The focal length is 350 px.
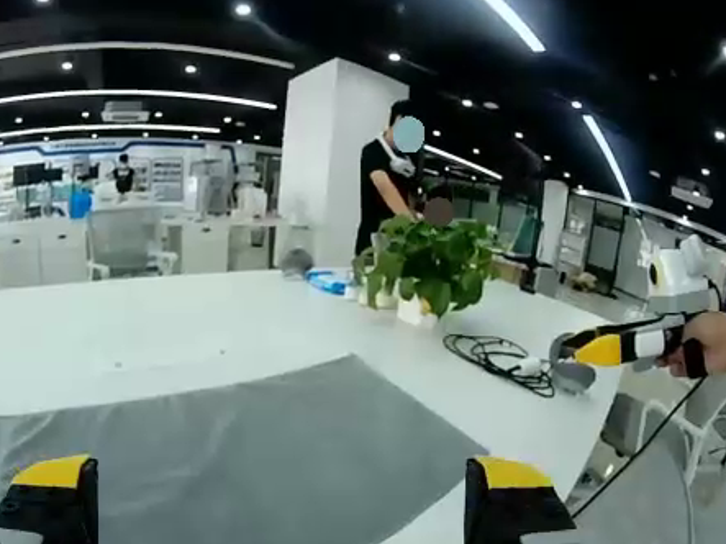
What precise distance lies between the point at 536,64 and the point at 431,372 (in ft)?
12.60

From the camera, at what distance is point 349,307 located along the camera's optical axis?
1008 millimetres

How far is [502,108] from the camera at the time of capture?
4.26 m

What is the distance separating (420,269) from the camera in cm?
85.9

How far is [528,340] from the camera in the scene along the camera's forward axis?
0.97 m

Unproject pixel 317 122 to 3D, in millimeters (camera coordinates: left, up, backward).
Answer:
(452, 1696, -3646)

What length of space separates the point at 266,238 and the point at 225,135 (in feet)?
8.91

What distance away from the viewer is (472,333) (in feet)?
3.10

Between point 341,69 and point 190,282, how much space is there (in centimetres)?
328.0

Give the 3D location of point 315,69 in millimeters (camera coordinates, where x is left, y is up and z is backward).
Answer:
(450, 2447, -3657)

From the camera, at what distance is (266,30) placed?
2951 mm

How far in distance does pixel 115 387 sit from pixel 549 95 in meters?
4.85

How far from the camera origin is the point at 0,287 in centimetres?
155.3

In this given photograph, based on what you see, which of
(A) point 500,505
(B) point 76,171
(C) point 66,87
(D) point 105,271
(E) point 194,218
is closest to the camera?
(A) point 500,505

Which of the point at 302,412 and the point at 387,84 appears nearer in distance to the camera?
the point at 302,412

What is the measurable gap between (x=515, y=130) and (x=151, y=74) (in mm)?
5432

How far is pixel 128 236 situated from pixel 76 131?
15.987 ft

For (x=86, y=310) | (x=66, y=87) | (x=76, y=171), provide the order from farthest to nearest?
(x=76, y=171), (x=66, y=87), (x=86, y=310)

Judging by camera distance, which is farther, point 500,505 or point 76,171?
point 76,171

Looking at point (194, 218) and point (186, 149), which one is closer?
point (194, 218)

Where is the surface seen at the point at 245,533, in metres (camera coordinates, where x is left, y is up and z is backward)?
(0.101, -0.249, -0.248)

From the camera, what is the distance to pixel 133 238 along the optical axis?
2.12 metres

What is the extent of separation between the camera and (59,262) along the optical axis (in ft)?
6.01
